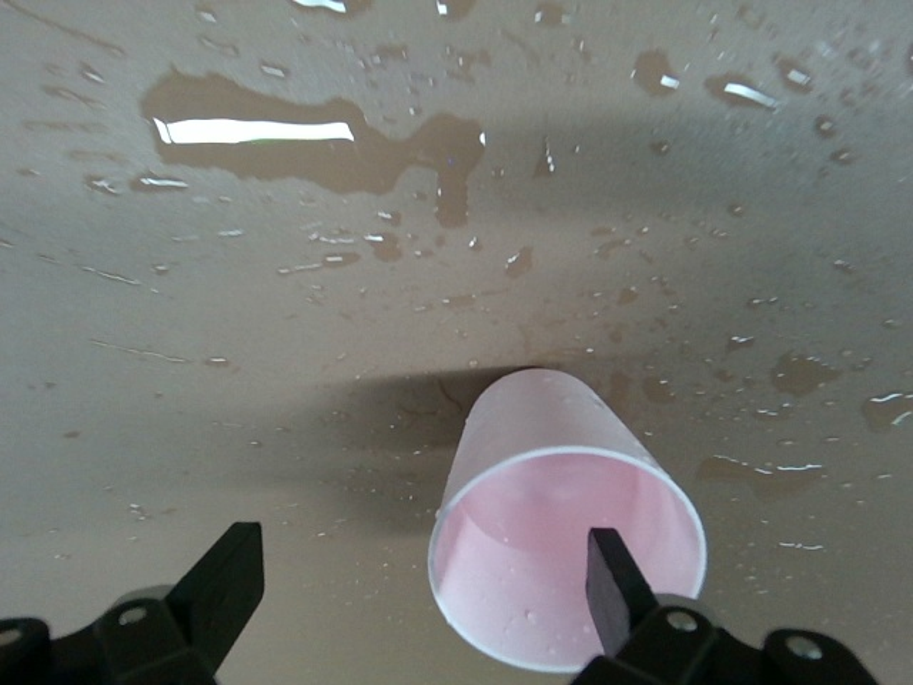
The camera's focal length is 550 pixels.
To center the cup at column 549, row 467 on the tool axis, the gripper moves 4.7 centimetres right and 0.8 centimetres up.
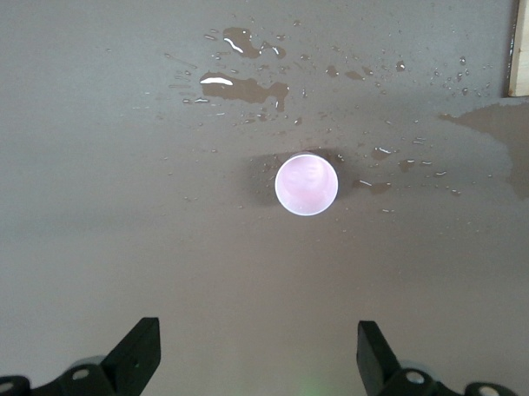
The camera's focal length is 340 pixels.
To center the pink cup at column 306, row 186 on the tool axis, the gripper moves 4.5 centimetres right and 7.1 centimetres up.
